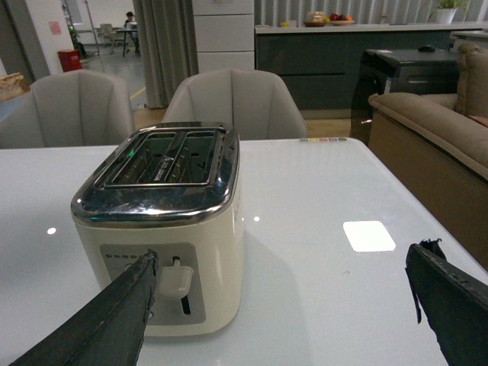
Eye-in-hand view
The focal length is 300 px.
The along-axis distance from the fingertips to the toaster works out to 12.2 cm.
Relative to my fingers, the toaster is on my left.
